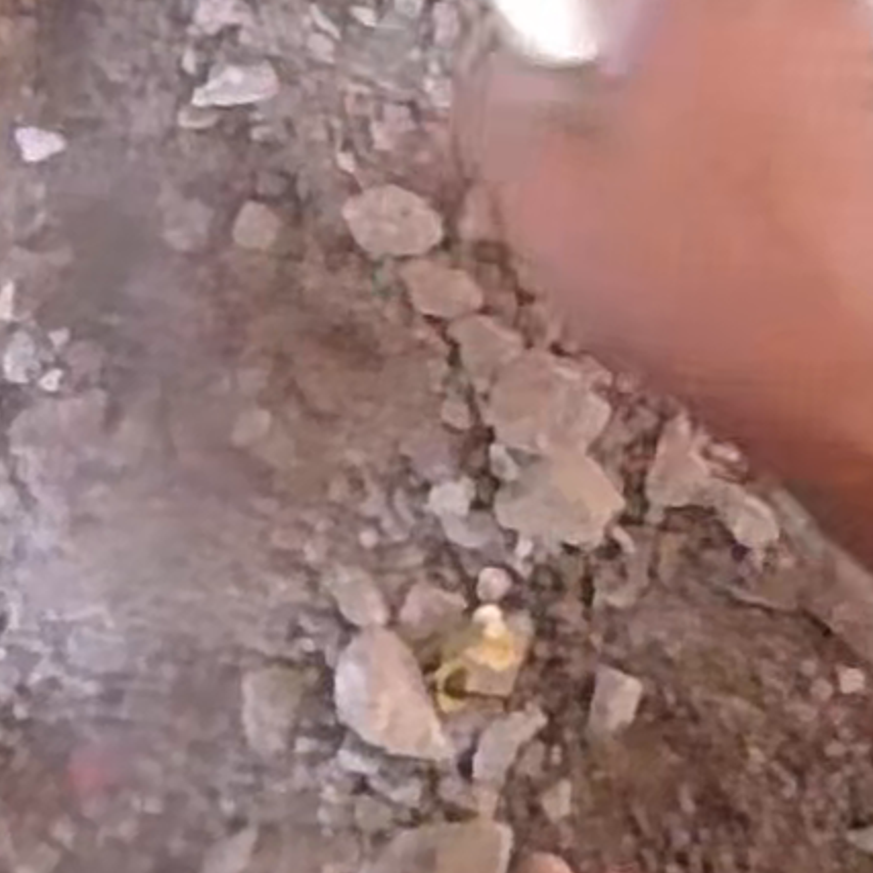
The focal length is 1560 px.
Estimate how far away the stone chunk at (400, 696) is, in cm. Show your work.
Edges: (368, 627), (430, 765)
Real size ≈ 5.8 cm
Size in the image = √((430 − 368)² + (765 − 627)²) = 151 px
Distance = focal length × real size ÷ size in the image = 1560 × 5.8 ÷ 151 = 59.9 cm
